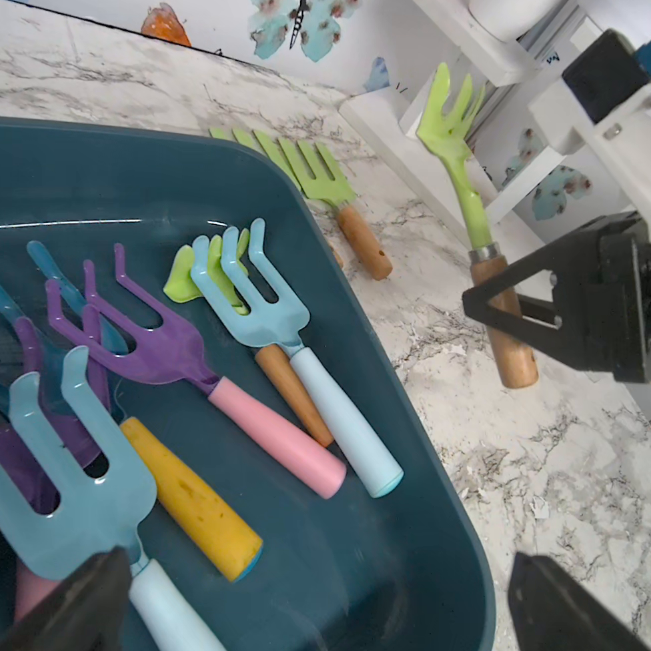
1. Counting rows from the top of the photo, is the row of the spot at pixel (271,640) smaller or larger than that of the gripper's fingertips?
The row number is larger for the spot at pixel (271,640).
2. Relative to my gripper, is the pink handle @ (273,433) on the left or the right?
Left for the pink handle @ (273,433).
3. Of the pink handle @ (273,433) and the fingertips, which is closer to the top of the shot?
The pink handle @ (273,433) is closer to the top edge than the fingertips.
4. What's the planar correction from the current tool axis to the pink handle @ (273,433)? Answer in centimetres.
To center the pink handle @ (273,433) on the tool axis, the gripper moves 2.8 centimetres to the left and 10.5 centimetres down.
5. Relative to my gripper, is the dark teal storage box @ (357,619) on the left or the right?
Right for the dark teal storage box @ (357,619).
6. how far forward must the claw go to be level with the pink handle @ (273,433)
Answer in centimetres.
About 16.5 centimetres.
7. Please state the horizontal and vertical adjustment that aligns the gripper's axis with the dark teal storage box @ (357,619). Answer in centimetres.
It's 2.5 centimetres to the right and 19.0 centimetres down in the gripper's frame.
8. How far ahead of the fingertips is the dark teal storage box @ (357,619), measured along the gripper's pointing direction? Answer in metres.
About 0.105 metres along the axis.
